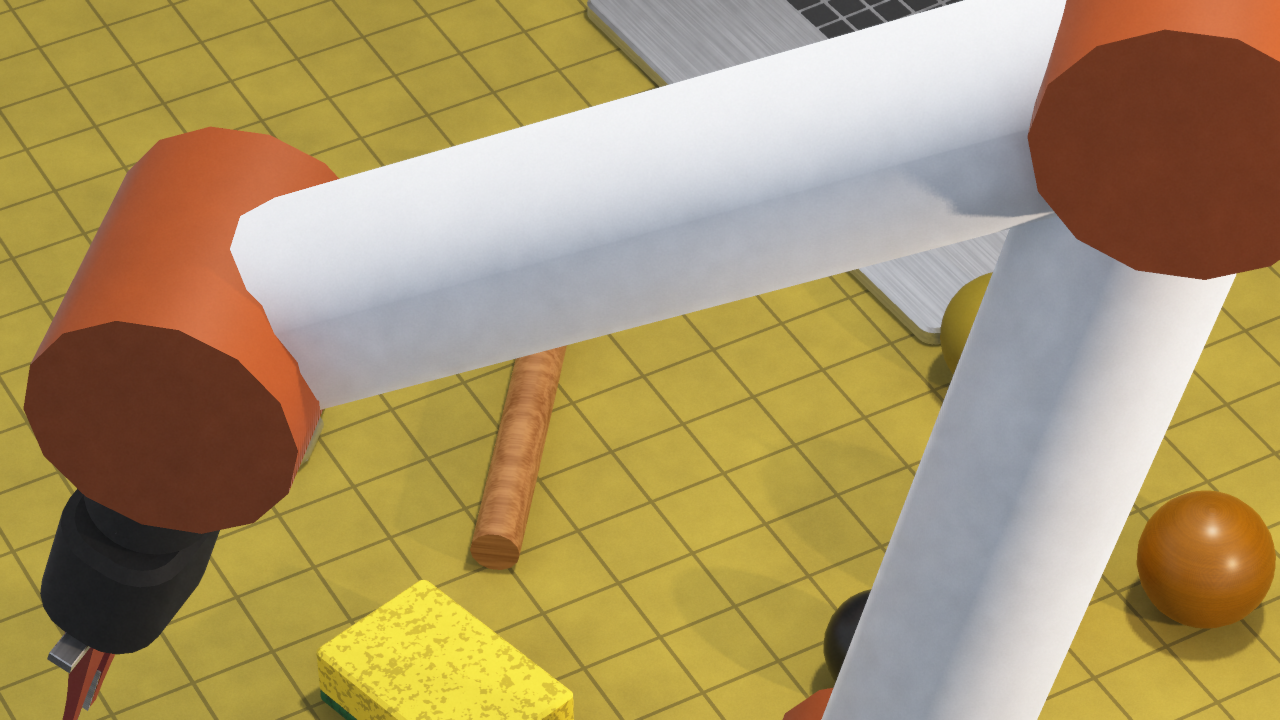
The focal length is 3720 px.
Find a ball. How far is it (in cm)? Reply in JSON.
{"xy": [1206, 559], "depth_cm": 176.9}
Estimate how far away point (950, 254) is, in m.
2.004
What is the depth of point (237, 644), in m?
1.812
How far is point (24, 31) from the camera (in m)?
2.179
